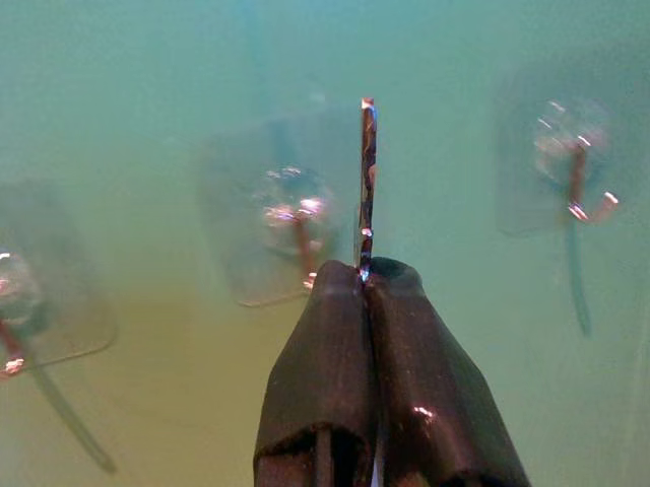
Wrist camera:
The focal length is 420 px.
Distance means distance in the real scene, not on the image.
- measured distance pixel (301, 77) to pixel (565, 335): 14 centimeters.
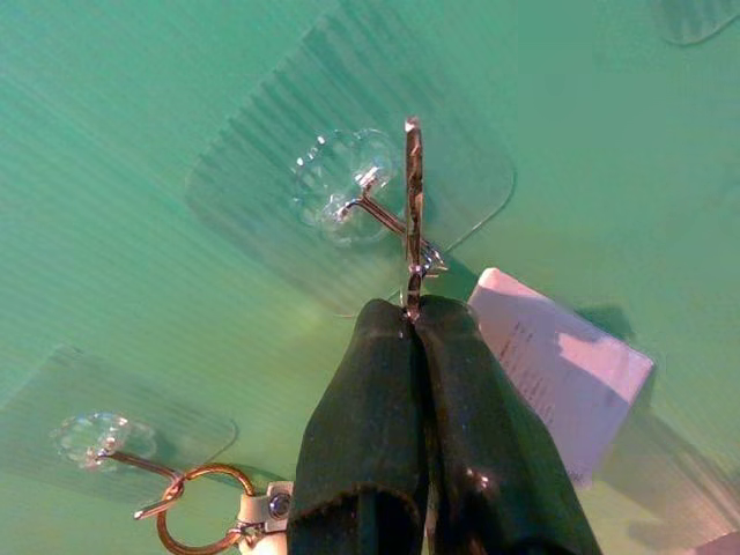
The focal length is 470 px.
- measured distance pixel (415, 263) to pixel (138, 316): 6 centimeters.
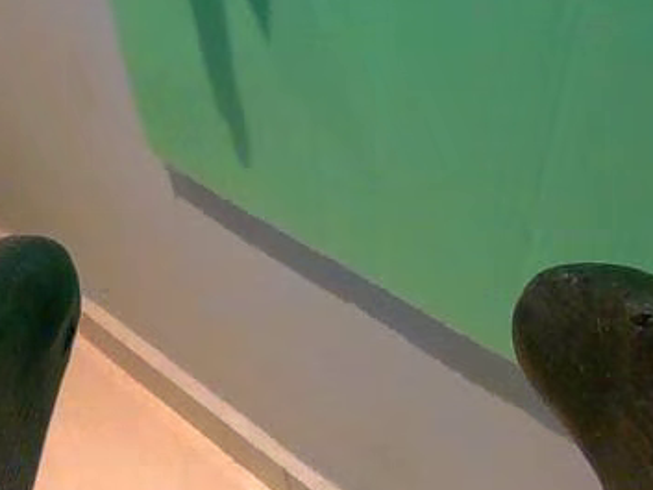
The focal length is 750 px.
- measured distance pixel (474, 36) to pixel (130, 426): 76 centimeters.
